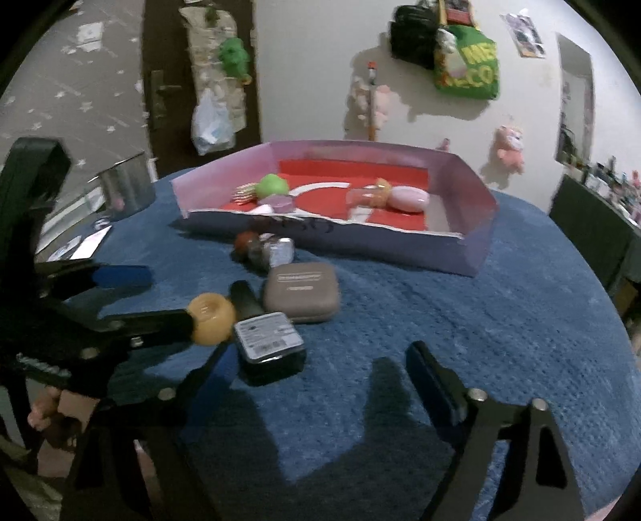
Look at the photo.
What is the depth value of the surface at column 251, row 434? 9.9 centimetres
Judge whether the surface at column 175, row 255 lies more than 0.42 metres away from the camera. No
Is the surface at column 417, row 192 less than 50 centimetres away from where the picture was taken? Yes
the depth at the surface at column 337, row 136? 119.1 centimetres
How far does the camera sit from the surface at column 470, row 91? 70.8 centimetres
